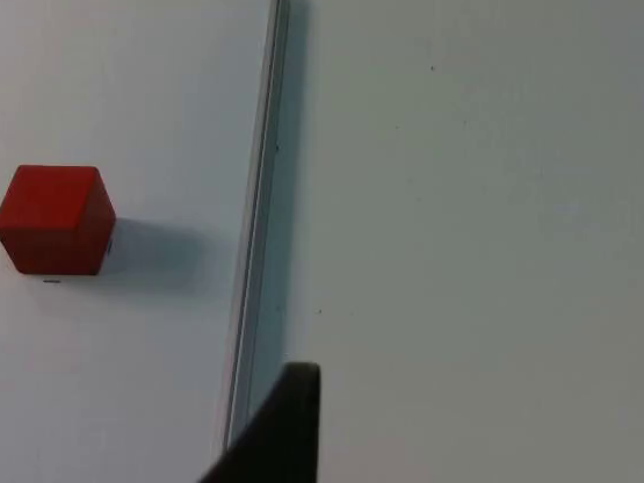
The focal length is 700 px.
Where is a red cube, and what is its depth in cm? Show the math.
Pixel: (53, 222)
Edges: (52, 274), (55, 166)
Span in pixels = √((55 - 52)² + (274 - 166)²) = 108 px
Physical span ≈ 6.8 cm
Depth = focal length × physical span / span in pixels = 700 × 6.8 / 108 = 44.1 cm
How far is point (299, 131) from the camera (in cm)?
54.7
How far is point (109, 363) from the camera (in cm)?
41.1
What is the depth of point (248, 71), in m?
0.59
